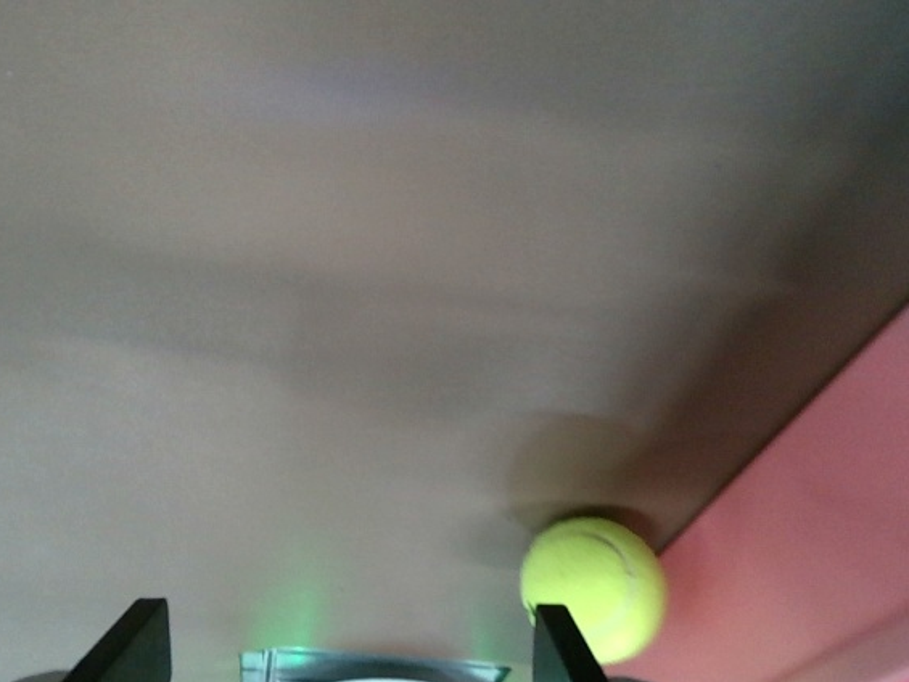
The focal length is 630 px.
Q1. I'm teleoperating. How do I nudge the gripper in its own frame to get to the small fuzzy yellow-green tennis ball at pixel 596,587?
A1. Right 3.9 inches, down 1.7 inches, forward 4.3 inches.

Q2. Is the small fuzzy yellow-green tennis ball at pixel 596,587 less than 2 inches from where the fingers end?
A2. No.

